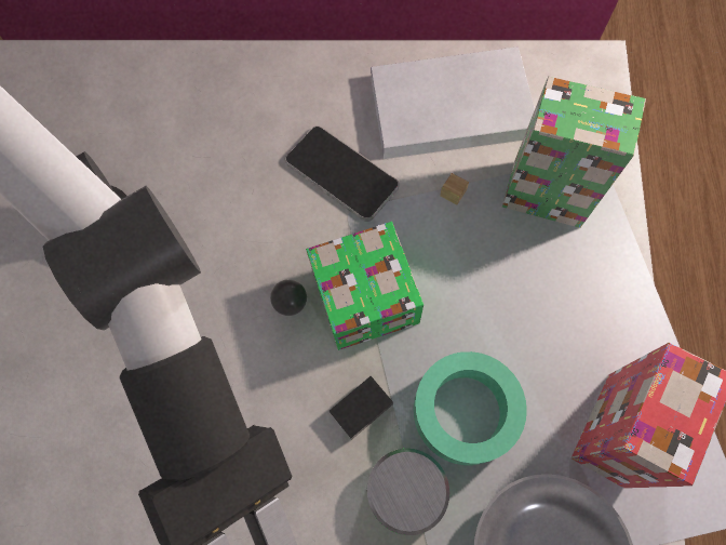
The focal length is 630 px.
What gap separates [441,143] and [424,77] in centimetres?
9.6

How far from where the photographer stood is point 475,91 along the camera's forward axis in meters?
0.817

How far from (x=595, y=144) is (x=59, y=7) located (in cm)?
83.2

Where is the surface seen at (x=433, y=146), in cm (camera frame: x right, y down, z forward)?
(9.0, -15.9, 80.7)

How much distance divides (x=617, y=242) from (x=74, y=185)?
61.5cm

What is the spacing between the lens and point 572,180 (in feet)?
2.256

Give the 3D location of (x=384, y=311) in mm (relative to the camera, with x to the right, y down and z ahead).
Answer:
(22, 42, 671)

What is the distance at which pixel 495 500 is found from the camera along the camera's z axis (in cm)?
64.7

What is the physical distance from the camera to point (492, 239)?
77.9 cm

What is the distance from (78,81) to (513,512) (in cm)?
78.6

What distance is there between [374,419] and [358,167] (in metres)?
0.315

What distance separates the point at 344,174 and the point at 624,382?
0.403 m

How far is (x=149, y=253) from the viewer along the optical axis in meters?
0.392

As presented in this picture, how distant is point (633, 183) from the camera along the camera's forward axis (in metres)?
0.799

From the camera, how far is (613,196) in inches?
31.23

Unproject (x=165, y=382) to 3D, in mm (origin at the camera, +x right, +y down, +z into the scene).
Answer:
(-125, 70, 398)

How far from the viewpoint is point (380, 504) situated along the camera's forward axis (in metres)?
0.649

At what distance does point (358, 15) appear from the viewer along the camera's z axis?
3.196ft
